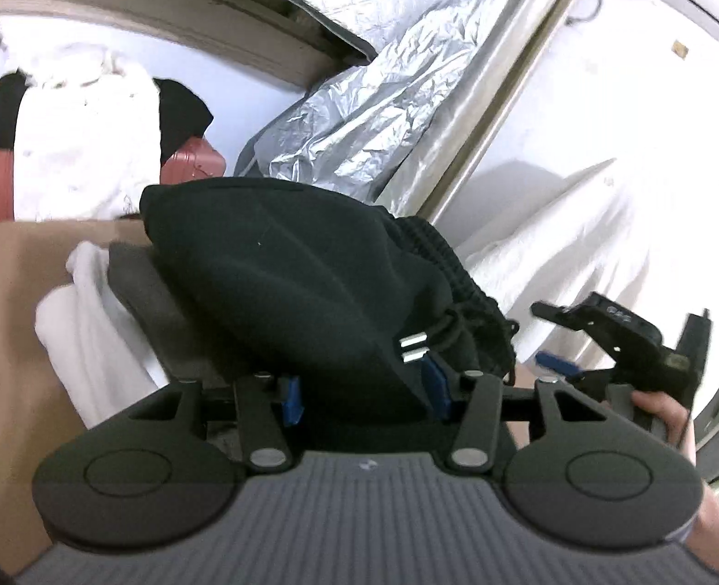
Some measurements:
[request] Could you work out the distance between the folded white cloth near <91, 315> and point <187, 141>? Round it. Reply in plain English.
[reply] The vector from the folded white cloth near <91, 315> to point <187, 141> has a length of 15 in.
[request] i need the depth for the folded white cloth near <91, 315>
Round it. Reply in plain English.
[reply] Along the camera's viewing axis, the folded white cloth near <91, 315> is 7 in out.
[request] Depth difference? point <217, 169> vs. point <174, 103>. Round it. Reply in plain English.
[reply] With point <174, 103> set to zero depth, point <217, 169> sits at 4 in.
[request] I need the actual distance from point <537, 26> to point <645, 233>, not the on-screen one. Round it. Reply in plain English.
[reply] Going straight from point <537, 26> to point <645, 233> covers 38 in.
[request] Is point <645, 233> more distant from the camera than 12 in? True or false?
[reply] true
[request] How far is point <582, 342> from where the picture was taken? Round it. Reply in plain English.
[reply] The depth of point <582, 342> is 28 in.
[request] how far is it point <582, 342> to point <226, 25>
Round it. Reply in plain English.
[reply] Point <582, 342> and point <226, 25> sit about 42 in from each other.
